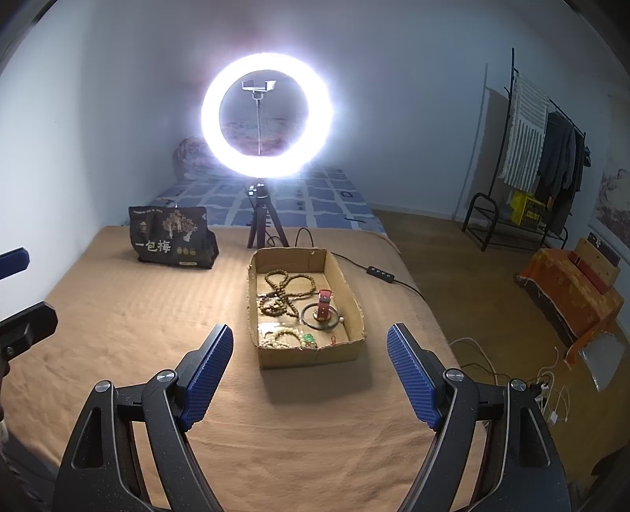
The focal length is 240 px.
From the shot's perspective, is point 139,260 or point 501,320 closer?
point 139,260

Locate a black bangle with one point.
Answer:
(320, 323)

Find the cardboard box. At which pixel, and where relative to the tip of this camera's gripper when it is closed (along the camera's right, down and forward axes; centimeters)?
(311, 357), offset (0.1, 10.2, 20.4)

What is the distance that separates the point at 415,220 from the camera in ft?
5.96

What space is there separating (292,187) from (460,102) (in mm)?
1586

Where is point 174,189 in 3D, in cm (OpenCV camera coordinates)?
(-69.8, -37.4, 107.0)

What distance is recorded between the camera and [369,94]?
1.37m

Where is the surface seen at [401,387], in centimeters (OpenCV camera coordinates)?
(14.5, 20.0, 32.8)

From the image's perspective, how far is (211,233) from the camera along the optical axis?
531 mm

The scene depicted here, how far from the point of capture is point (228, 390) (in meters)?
0.31

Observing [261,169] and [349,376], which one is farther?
[261,169]

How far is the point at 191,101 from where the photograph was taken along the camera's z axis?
1.12 metres

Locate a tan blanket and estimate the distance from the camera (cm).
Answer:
(138, 335), 35.1 cm

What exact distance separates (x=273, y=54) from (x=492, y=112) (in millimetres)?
2155

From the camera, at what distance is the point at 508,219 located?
4.885 ft

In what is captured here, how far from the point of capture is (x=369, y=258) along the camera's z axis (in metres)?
0.65

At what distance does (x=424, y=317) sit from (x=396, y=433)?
27.2 centimetres

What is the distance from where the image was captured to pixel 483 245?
1491mm

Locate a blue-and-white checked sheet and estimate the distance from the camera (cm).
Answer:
(315,197), 105.1 cm

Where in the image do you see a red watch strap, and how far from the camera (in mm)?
(324,301), 406 mm

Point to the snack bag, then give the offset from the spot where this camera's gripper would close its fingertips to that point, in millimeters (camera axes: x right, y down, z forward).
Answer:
[171,240], offset (-331, -86, 381)

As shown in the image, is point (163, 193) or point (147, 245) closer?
point (147, 245)

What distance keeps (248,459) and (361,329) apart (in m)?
0.25
